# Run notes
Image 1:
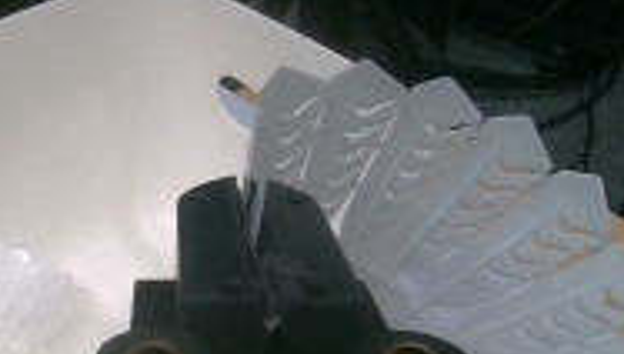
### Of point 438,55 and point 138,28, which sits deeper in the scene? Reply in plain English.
Farther: point 438,55

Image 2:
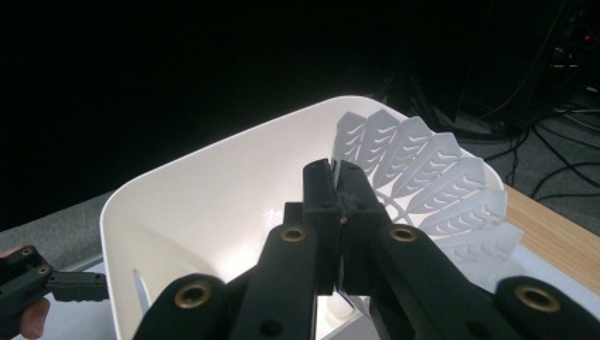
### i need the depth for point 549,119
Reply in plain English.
Approximately 153.0 centimetres.

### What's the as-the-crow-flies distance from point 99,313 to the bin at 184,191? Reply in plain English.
Around 17.3 centimetres.

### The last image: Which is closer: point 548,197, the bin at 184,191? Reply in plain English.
Going with the bin at 184,191.

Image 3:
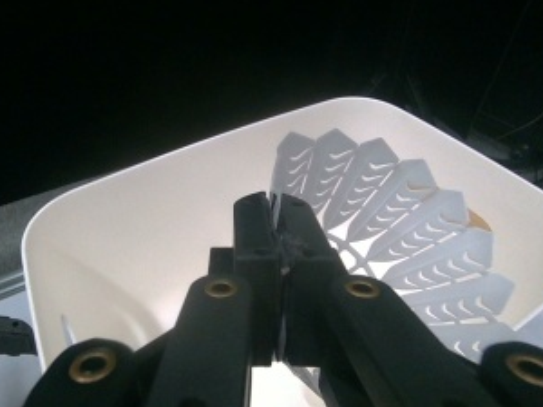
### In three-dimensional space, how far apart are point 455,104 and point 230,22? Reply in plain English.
Around 77.5 centimetres.

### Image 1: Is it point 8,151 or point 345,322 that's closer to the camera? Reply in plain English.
Point 345,322 is nearer.

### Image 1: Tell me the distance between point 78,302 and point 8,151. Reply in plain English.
roughly 8.6 centimetres

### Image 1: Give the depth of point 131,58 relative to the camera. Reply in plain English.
Roughly 34.8 centimetres.

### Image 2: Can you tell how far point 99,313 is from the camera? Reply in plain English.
31.9 centimetres, roughly.

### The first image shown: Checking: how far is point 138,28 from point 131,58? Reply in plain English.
roughly 1.6 centimetres

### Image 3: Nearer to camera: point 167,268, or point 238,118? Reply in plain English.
Point 167,268, I think.

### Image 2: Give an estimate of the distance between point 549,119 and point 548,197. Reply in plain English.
That's roughly 57.6 centimetres.

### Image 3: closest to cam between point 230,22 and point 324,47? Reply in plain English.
Point 230,22 is closest.

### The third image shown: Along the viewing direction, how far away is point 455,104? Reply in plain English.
135.9 centimetres from the camera.

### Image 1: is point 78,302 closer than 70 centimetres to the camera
yep

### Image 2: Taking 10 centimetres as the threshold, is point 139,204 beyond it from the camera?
yep

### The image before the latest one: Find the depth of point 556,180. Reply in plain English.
The depth is 124.2 centimetres.

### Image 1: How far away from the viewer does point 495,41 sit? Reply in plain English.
It's about 170.6 centimetres away.

